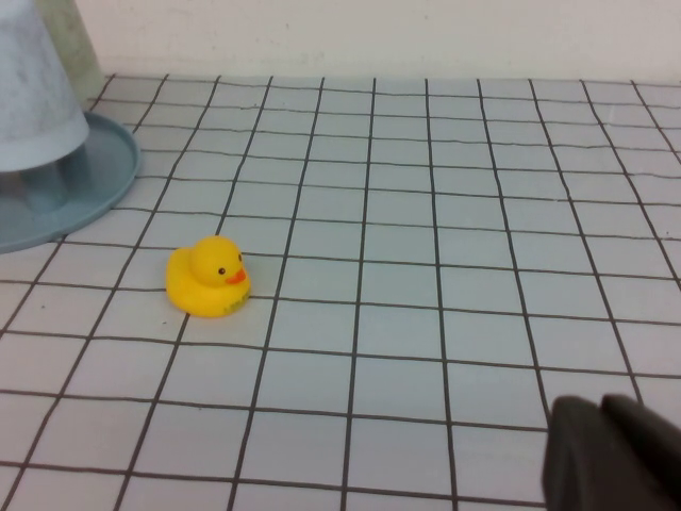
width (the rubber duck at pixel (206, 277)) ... 43mm
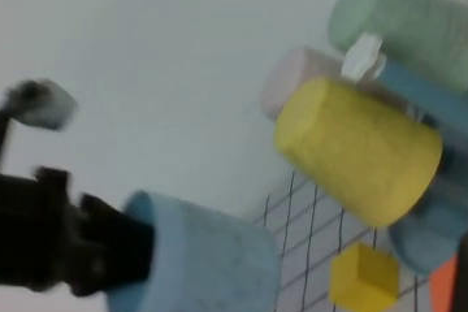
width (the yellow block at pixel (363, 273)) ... 46mm
